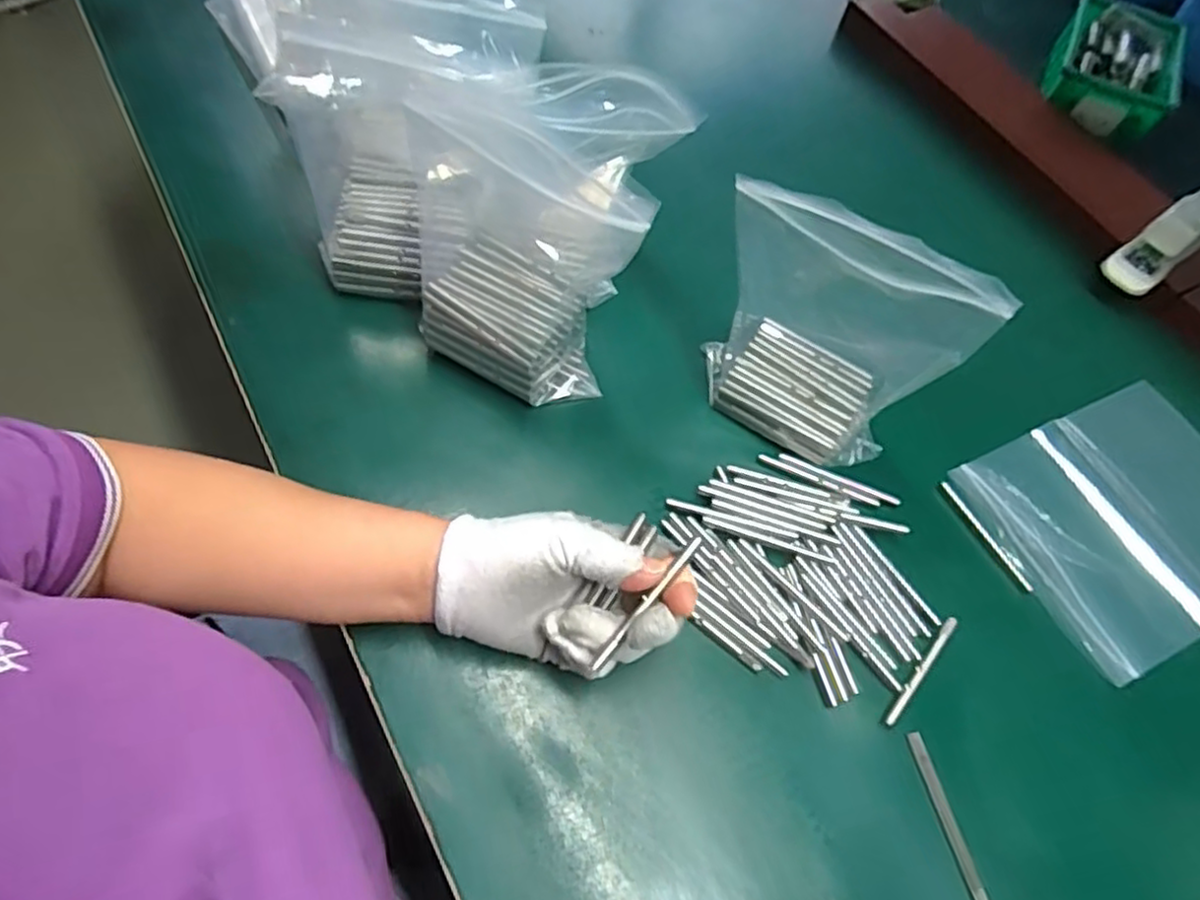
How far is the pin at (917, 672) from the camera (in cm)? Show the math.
Edges: (955, 618), (885, 726)
Real size ≈ 7.3 cm
Size in the image = √((955 - 885)² + (726 - 618)²) = 129 px
Focal length ≈ 710 px
Distance from the camera = focal length × real size / size in the image = 710 × 7.3 / 129 = 40.2 cm
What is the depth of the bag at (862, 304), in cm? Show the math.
Edges: (735, 179), (1020, 308)
Real size ≈ 18.1 cm
Size in the image = √((1020 - 735)² + (308 - 179)²) = 313 px
Distance from the camera = focal length × real size / size in the image = 710 × 18.1 / 313 = 41.1 cm
